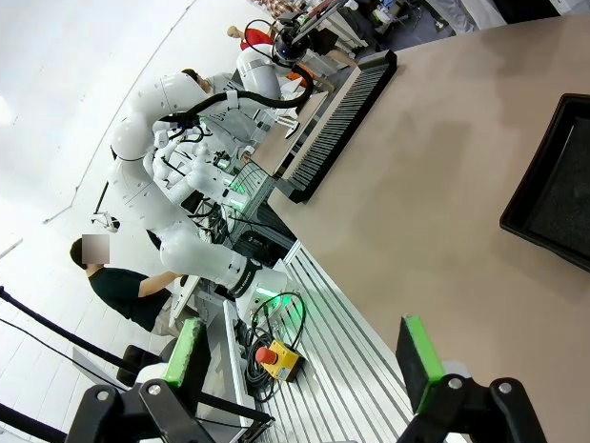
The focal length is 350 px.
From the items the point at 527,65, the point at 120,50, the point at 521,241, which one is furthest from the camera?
the point at 120,50

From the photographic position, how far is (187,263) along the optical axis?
93.2 centimetres

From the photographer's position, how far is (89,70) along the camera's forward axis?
4.219 meters

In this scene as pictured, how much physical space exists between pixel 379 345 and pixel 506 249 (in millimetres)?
373

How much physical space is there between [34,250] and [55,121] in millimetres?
2243

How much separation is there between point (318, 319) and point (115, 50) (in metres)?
5.246

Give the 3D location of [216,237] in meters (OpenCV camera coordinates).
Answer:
(-0.515, 0.106, 2.222)

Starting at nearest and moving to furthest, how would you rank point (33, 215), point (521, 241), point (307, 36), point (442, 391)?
point (442, 391)
point (521, 241)
point (307, 36)
point (33, 215)

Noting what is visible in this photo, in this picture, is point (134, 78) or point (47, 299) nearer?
point (47, 299)

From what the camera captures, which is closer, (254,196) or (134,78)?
(254,196)

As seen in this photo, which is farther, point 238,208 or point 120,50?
point 120,50

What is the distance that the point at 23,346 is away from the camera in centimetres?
216.7

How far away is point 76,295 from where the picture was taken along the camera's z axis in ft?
10.699

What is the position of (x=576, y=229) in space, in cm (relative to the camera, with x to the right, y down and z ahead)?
(26.6, 0.6, 24.7)

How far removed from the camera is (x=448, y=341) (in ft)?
1.111

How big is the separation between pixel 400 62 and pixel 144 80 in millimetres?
4877

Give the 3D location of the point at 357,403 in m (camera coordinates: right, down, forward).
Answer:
(0.120, 0.345, 0.582)

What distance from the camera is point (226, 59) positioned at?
4867 millimetres

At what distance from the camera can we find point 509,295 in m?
0.300

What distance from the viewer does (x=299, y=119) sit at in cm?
212.3

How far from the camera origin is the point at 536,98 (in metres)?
0.378

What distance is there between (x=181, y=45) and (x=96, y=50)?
135.1cm

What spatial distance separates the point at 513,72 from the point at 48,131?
19.183ft
